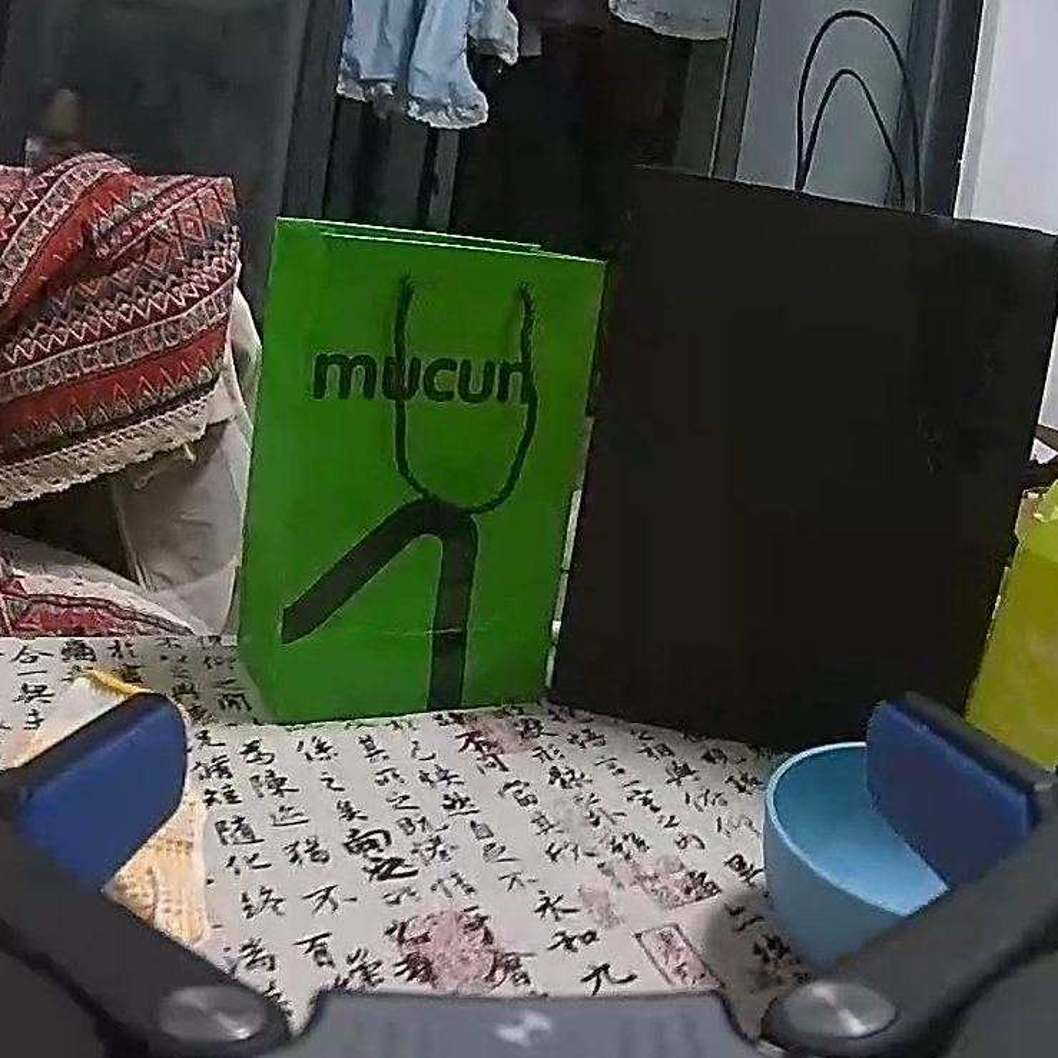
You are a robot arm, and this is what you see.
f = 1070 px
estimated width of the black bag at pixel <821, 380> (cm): 26.1
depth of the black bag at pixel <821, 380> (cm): 60.3
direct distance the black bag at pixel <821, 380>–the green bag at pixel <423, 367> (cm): 22.7
